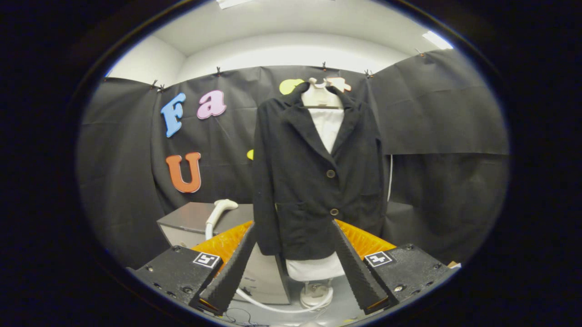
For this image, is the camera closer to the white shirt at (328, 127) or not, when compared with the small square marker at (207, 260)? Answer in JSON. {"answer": false}
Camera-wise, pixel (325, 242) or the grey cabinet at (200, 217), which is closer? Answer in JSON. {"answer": "pixel (325, 242)"}
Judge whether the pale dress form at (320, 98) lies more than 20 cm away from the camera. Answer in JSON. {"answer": true}
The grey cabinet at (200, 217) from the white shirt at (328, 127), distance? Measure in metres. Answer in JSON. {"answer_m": 0.622}
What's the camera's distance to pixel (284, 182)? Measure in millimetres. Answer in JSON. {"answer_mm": 385}
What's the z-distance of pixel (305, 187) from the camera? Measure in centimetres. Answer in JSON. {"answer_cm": 38.9}
